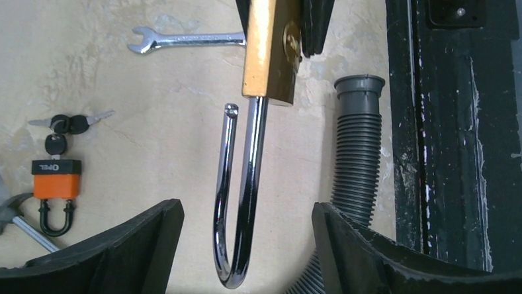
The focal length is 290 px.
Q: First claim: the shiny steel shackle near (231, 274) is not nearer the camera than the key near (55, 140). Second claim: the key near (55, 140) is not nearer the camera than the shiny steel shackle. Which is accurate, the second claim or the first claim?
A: the second claim
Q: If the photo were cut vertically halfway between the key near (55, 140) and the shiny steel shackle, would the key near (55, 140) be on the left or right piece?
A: left
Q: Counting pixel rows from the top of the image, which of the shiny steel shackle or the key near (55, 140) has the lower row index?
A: the key
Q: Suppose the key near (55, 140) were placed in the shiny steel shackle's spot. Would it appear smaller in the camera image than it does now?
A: no
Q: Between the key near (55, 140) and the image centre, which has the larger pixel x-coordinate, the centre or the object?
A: the centre
